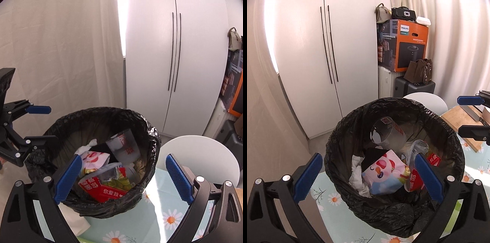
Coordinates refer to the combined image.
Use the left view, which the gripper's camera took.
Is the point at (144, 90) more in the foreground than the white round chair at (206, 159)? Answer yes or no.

No.

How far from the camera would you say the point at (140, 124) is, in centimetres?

It's about 24.4 centimetres away.

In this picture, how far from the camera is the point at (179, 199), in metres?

Maybe 0.245 metres.

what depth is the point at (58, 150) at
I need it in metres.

Its depth is about 0.253 metres.

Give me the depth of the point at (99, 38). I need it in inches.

The depth is 25.8 inches.

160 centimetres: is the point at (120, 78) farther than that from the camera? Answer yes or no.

No.

